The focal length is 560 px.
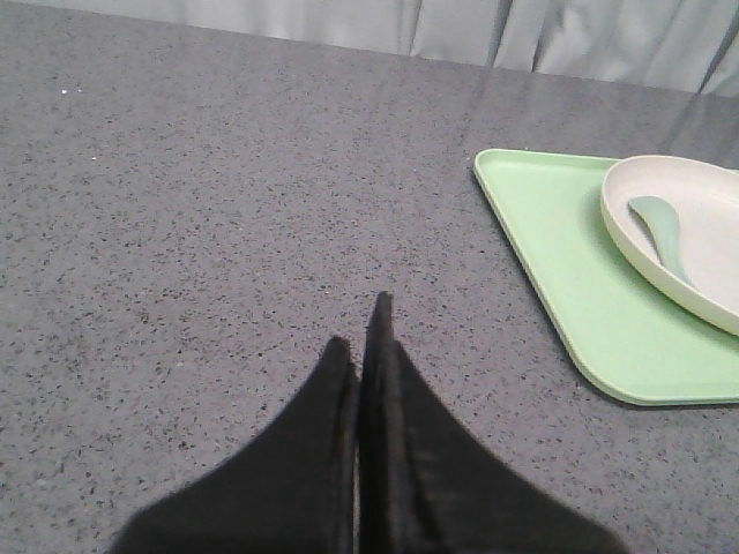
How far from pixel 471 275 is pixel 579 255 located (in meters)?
0.098

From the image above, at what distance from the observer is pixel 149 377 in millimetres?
282

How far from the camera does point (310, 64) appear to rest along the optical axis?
24.27 inches

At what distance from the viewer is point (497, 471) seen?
0.072 m

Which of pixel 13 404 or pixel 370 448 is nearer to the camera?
pixel 370 448

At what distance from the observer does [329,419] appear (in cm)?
8.5

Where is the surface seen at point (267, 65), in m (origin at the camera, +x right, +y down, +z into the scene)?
(-0.108, -0.194, 0.593)

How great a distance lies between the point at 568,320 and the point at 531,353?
0.146 ft

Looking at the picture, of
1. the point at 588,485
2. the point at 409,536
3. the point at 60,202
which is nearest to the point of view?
the point at 409,536

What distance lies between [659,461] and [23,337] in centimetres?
33.5

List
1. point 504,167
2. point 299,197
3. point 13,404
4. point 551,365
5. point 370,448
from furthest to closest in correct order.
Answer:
point 504,167, point 299,197, point 551,365, point 13,404, point 370,448

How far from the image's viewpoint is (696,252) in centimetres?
46.5

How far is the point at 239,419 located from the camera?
0.899 ft

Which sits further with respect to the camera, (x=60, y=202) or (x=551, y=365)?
(x=60, y=202)

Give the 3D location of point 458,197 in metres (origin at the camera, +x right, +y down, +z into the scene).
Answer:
(0.073, -0.044, 0.465)

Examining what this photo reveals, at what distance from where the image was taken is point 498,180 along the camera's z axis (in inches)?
19.42

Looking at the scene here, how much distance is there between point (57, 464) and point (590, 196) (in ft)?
1.455

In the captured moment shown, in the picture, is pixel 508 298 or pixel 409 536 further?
pixel 508 298

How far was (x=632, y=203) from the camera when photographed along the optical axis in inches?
18.90

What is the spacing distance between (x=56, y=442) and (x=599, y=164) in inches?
19.41

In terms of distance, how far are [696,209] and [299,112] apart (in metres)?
0.372

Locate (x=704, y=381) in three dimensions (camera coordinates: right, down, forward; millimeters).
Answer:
(207, 81, 353)

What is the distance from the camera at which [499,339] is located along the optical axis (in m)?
0.349
